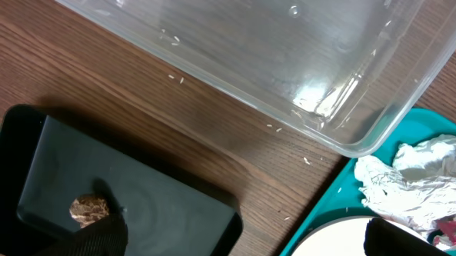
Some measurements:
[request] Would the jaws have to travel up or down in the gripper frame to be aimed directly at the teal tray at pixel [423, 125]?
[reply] down
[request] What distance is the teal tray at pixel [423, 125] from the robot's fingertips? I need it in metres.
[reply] 0.258 m
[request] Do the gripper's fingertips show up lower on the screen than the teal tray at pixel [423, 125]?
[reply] yes
